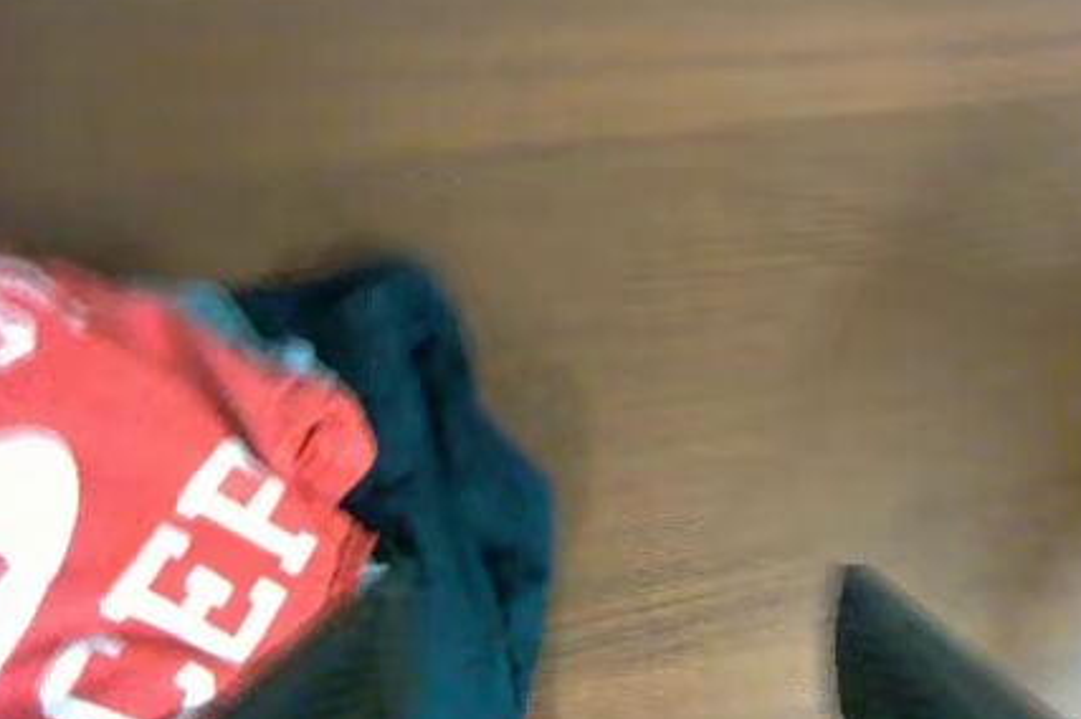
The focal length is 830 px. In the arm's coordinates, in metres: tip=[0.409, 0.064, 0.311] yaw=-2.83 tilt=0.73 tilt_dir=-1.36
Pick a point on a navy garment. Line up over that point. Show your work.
Navy garment: at (451, 497)
Spot straight below the gripper: (562, 565)
Error right in the image: about -0.052 m
Error up in the image: about 0.029 m
Image right, in the arm's axes = (cos(yaw), sin(yaw)) = (cos(-2.83), sin(-2.83)) = (-0.952, -0.307)
Image up, in the arm's axes = (-sin(yaw), cos(yaw)) = (0.307, -0.952)
Move = error right * image right + error up * image up = -0.052 * (-0.952, -0.307) + 0.029 * (0.307, -0.952) = (0.058, -0.012) m
New position = tip + move = (0.409, 0.064) + (0.058, -0.012) = (0.467, 0.052) m
Length of the move = sqrt(0.058^2 + (-0.012)^2) = 0.059 m
Already lined up (within 0.02 m)? 0.059 >= 0.02, so no
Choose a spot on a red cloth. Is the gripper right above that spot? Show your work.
Red cloth: at (84, 537)
Spot straight below the gripper: (562, 565)
Error right in the image: about -0.165 m
Error up in the image: about 0.008 m
Image right, in the arm's axes = (cos(yaw), sin(yaw)) = (cos(-2.83), sin(-2.83)) = (-0.952, -0.307)
Image up, in the arm's axes = (-sin(yaw), cos(yaw)) = (0.307, -0.952)
Move = error right * image right + error up * image up = -0.165 * (-0.952, -0.307) + 0.008 * (0.307, -0.952) = (0.160, 0.043) m
New position = tip + move = (0.409, 0.064) + (0.160, 0.043) = (0.569, 0.107) m
Length of the move = sqrt(0.160^2 + 0.043^2) = 0.166 m
Lined up (within 0.02 m)? 0.166 >= 0.02, so no
